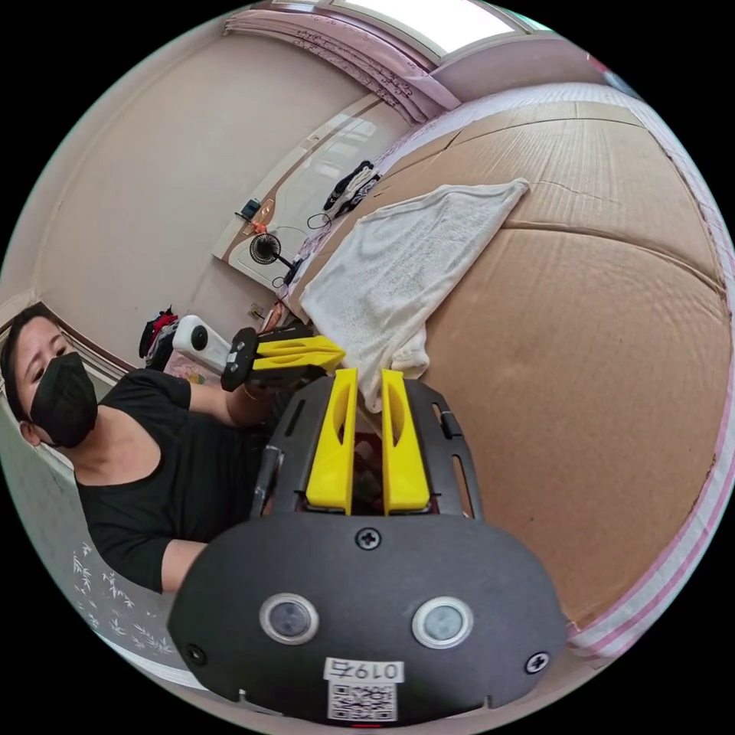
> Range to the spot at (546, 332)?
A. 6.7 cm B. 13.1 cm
B.
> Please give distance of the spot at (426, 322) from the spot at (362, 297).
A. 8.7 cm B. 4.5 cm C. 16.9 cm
C.
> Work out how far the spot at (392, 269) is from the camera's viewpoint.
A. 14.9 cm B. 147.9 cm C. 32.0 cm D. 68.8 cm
C.
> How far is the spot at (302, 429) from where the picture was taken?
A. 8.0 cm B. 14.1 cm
A.
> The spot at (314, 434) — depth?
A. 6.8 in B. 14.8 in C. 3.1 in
C.
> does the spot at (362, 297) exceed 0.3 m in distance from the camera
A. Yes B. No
A.
